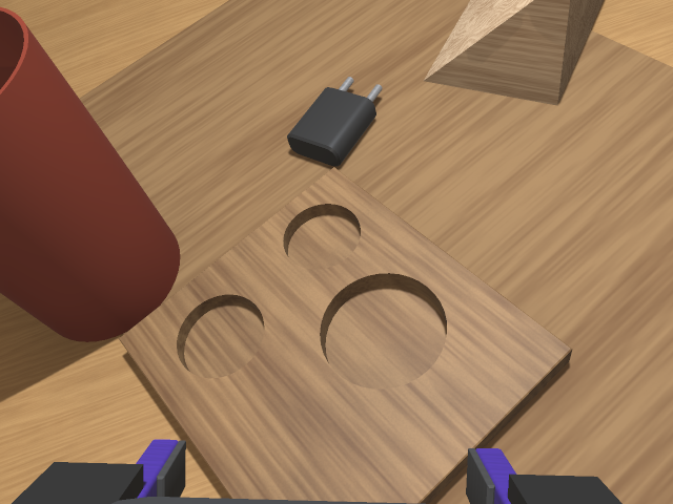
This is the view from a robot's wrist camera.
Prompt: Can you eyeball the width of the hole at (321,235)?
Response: 38 mm

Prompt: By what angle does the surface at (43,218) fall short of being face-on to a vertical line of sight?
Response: 89°

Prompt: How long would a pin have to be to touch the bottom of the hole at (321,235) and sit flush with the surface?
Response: 9 mm

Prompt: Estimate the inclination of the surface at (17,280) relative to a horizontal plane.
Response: 89°

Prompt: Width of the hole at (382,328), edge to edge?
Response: 54 mm

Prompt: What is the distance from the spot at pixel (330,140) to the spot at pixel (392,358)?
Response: 122 mm

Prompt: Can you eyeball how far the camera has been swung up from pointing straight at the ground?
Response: 35°

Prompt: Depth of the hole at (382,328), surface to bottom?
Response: 11 mm

